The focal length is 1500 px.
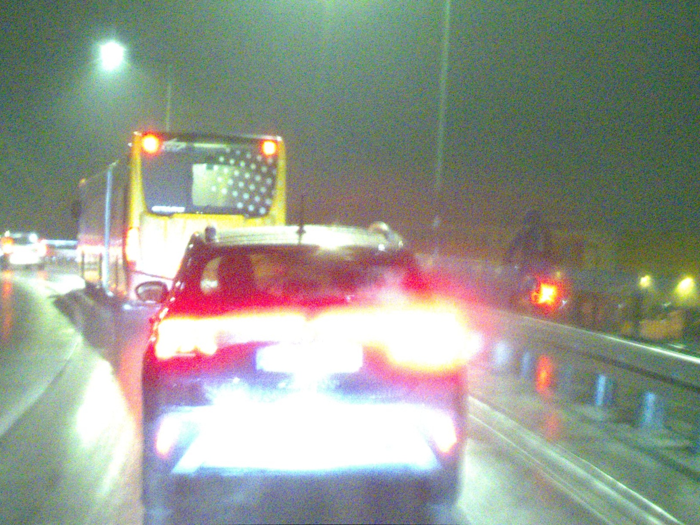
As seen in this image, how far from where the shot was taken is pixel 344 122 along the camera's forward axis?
7010mm

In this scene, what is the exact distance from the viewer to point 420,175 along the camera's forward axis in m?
7.10

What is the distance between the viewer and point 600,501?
840 centimetres

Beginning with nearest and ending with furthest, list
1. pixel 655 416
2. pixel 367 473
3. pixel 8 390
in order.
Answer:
pixel 367 473
pixel 655 416
pixel 8 390

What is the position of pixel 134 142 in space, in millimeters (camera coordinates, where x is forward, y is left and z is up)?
(22851, 3285, 1825)

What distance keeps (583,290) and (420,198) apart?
13.7 m

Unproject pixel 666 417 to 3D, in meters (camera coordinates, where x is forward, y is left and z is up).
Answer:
(11.06, -2.33, -1.13)

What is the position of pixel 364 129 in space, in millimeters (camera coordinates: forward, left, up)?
(7048, -69, 619)

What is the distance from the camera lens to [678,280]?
750 inches

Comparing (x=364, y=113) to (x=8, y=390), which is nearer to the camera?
(x=364, y=113)

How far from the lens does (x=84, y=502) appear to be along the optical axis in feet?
27.7

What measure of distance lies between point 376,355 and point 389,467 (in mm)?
526

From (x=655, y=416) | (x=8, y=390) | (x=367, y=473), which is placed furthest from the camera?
(x=8, y=390)

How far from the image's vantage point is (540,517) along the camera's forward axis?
25.0ft

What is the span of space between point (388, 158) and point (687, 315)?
40.2 ft

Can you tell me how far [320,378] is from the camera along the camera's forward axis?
704 cm

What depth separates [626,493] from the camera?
863 centimetres

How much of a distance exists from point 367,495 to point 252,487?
54 cm

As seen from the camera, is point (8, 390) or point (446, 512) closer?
point (446, 512)

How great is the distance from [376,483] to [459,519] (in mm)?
459

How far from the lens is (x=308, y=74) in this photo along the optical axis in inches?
279

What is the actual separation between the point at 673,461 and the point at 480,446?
9.00ft

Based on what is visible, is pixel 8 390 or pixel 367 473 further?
pixel 8 390
